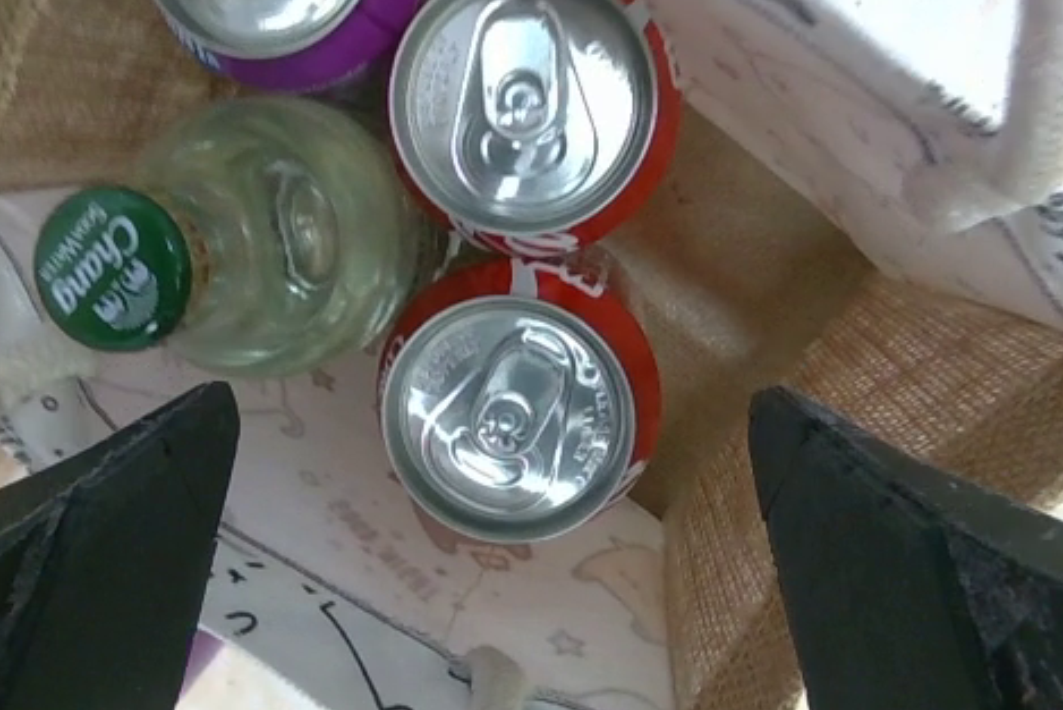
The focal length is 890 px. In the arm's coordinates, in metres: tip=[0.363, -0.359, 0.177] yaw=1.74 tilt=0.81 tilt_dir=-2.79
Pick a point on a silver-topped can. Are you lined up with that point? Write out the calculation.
Silver-topped can: at (517, 373)
Where the gripper would land, going straight down: (526, 376)
Error right in the picture ≈ -0.002 m
Error up in the picture ≈ 0.000 m
Picture right, in the arm's axes = (cos(yaw), sin(yaw)) = (cos(1.74), sin(1.74)) = (-0.168, 0.986)
Picture up, in the arm's axes = (-sin(yaw), cos(yaw)) = (-0.986, -0.168)
Move = error right × picture right + error up × picture up = -0.002 × (-0.168, 0.986) + 0.000 × (-0.986, -0.168) = (0.000, -0.002) m
Target = tip + move = (0.363, -0.359) + (0.000, -0.002) = (0.363, -0.361) m
Distance to move = √(0.000² + (-0.002)²) = 0.002 m
Lined up (within 0.02 m)? 0.002 < 0.02, so yes
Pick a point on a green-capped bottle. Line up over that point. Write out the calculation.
Green-capped bottle: at (266, 243)
Where the gripper would land, going straight down: (526, 376)
Error right in the picture ≈ -0.047 m
Error up in the picture ≈ 0.027 m
Picture right, in the arm's axes = (cos(yaw), sin(yaw)) = (cos(1.74), sin(1.74)) = (-0.168, 0.986)
Picture up, in the arm's axes = (-sin(yaw), cos(yaw)) = (-0.986, -0.168)
Move = error right × picture right + error up × picture up = -0.047 × (-0.168, 0.986) + 0.027 × (-0.986, -0.168) = (-0.019, -0.051) m
Target = tip + move = (0.363, -0.359) + (-0.019, -0.051) = (0.344, -0.410) m
Distance to move = √((-0.019)² + (-0.051)²) = 0.054 m
Lined up to begin with (within 0.02 m)? 0.054 ≥ 0.02, so no
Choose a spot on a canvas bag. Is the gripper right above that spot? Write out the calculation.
Canvas bag: at (50, 66)
Where the gripper would land, going straight down: (526, 376)
Error right in the picture ≈ -0.102 m
Error up in the picture ≈ 0.065 m
Picture right, in the arm's axes = (cos(yaw), sin(yaw)) = (cos(1.74), sin(1.74)) = (-0.168, 0.986)
Picture up, in the arm's axes = (-sin(yaw), cos(yaw)) = (-0.986, -0.168)
Move = error right × picture right + error up × picture up = -0.102 × (-0.168, 0.986) + 0.065 × (-0.986, -0.168) = (-0.047, -0.111) m
Target = tip + move = (0.363, -0.359) + (-0.047, -0.111) = (0.316, -0.470) m
Distance to move = √((-0.047)² + (-0.111)²) = 0.121 m
Lined up (within 0.02 m)? 0.121 ≥ 0.02, so no
